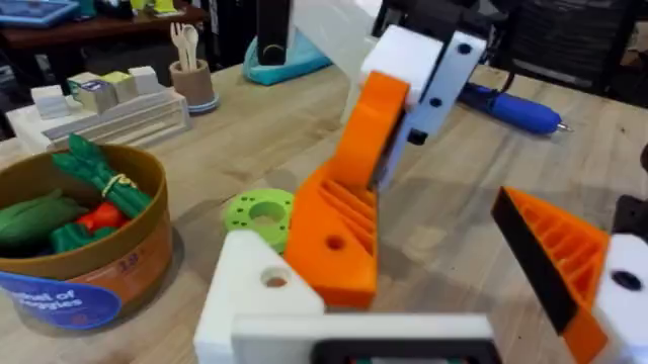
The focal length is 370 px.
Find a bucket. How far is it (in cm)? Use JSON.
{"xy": [79, 287], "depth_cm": 25.5}
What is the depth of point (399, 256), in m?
0.382
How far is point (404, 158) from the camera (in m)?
0.532
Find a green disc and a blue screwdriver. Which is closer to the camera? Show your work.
Green disc: pixel (259, 208), depth: about 40.7 cm
Blue screwdriver: pixel (518, 111), depth: about 61.1 cm
Comparison: 40.7 < 61.1
Closer to the camera: green disc
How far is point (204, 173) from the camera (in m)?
0.471
